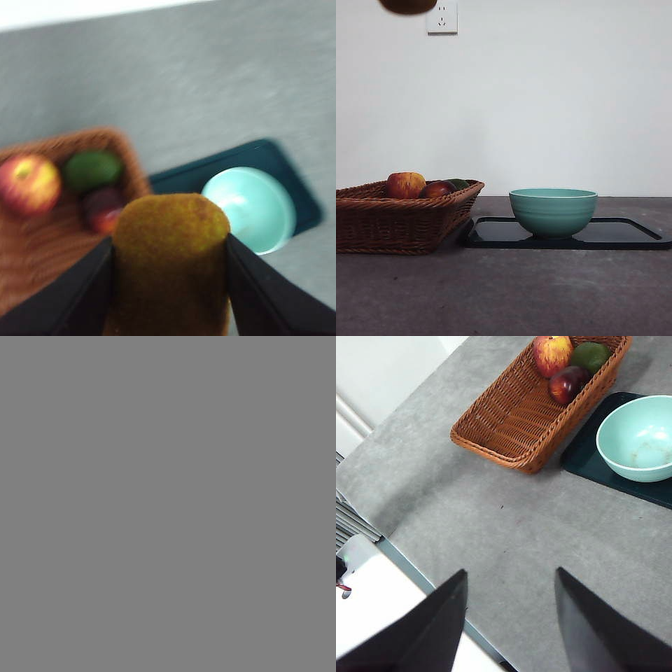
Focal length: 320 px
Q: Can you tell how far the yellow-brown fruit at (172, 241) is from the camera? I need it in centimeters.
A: That's 10.3 centimeters.
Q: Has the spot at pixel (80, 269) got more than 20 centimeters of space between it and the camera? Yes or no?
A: No.
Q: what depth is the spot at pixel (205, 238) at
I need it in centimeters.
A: Estimated at 10.5 centimeters.
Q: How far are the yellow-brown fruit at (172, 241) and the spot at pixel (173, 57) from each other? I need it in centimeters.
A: It comes to 54.6 centimeters.
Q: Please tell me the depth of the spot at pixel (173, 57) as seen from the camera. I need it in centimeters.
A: Its depth is about 59.8 centimeters.
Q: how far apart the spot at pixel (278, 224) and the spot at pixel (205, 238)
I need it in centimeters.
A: Somewhere around 36.4 centimeters.
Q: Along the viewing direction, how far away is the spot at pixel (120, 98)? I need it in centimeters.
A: Roughly 53.8 centimeters from the viewpoint.
